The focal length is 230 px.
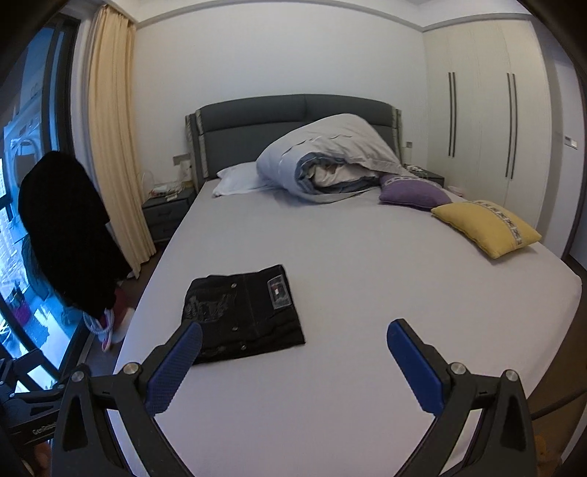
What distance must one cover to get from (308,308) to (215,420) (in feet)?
1.065

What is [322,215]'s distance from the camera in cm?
100.0

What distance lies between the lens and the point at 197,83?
1.522 metres

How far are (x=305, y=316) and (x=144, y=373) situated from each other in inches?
17.58

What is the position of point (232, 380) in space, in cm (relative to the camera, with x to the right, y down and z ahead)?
(-11.0, 25.3, 33.6)

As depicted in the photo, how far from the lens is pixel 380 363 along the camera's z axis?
353mm

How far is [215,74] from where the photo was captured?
152.6 centimetres

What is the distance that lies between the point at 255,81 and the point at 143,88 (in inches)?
41.67

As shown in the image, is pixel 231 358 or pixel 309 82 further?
pixel 309 82

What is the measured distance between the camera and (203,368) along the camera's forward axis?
0.354 meters

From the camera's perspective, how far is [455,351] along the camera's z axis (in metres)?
0.344

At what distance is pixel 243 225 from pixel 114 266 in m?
0.739

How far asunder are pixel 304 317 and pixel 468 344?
15.76 inches

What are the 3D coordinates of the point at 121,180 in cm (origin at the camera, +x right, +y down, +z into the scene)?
(-125.4, -44.8, 125.0)

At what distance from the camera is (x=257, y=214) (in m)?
1.050

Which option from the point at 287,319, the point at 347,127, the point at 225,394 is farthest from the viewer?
the point at 347,127

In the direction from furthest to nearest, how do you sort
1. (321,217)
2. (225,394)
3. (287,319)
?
(321,217) > (287,319) > (225,394)

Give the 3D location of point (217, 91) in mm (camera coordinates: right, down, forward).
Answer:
(-666, -1324, 1612)

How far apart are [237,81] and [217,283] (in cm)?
190.5

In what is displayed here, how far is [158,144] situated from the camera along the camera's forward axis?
1655 mm

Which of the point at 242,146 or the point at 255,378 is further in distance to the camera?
the point at 242,146

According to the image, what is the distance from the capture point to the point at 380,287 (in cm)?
55.6

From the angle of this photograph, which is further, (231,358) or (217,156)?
(217,156)
